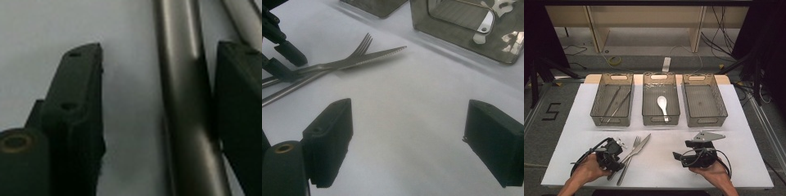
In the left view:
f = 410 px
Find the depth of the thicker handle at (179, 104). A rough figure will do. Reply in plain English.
It's 0.09 m away.
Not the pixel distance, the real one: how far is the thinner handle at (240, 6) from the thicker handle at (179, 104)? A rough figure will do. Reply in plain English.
It's about 0.03 m.
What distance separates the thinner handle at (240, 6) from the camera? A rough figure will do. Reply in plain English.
Somewhere near 0.11 m.
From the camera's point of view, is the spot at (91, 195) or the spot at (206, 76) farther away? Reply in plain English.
Farther: the spot at (206, 76)
